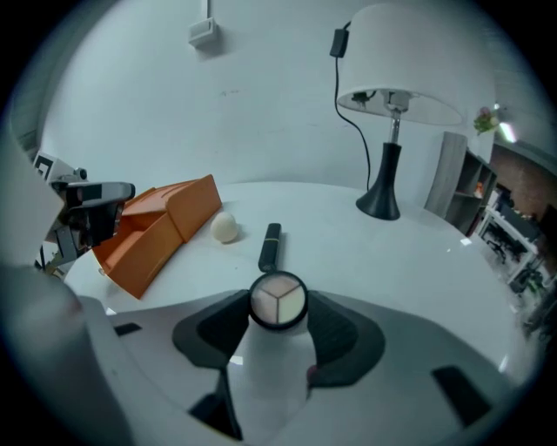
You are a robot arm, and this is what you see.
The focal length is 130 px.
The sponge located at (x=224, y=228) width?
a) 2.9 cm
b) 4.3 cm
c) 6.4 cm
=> b
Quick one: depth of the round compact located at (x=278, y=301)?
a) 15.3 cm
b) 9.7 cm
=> b
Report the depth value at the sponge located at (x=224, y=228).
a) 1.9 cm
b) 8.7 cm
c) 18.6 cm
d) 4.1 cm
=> c
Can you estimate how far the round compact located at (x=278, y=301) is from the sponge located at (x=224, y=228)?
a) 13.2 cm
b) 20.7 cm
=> a
